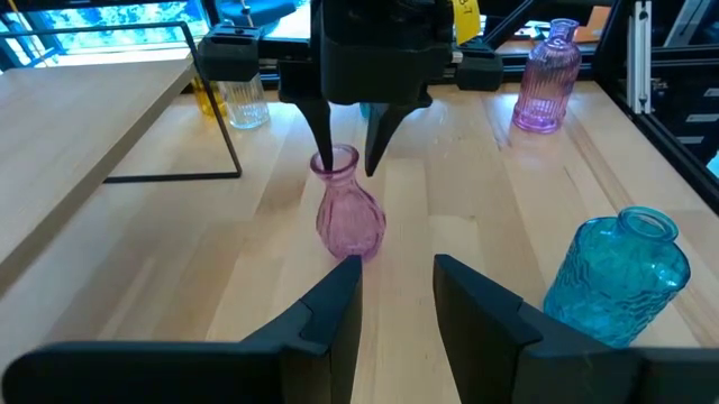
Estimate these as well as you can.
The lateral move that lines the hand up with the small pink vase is 2.0 centimetres left.
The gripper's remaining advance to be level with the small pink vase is 17.9 centimetres.
